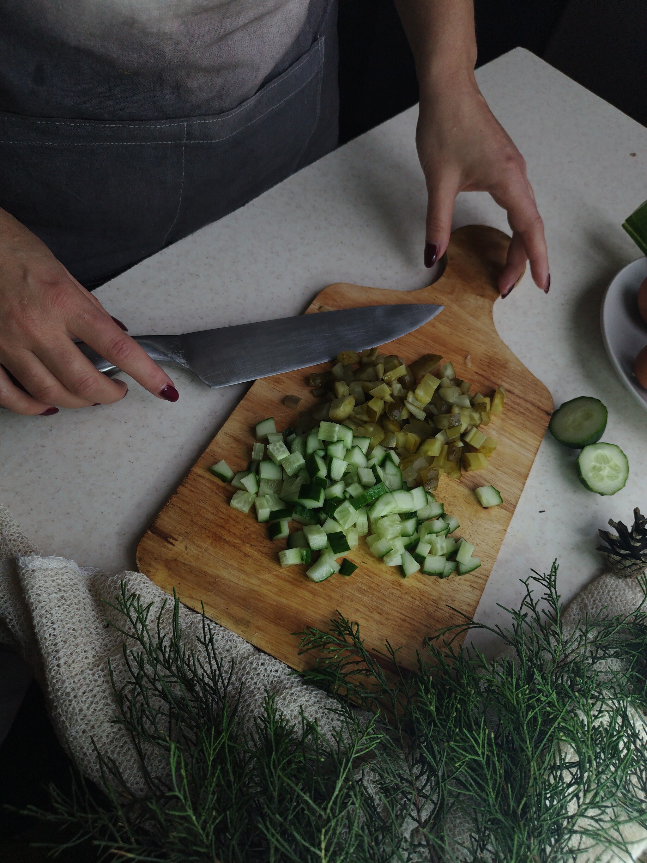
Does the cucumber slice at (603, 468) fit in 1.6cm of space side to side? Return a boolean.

false

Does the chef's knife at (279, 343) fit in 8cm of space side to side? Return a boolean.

true

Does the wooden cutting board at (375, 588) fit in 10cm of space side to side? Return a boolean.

false

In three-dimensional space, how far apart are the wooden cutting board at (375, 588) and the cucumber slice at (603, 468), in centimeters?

Approximately 19.6cm.

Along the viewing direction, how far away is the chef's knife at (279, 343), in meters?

About 0.598m.

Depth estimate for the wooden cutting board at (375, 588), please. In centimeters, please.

Somewhere near 55.2cm.

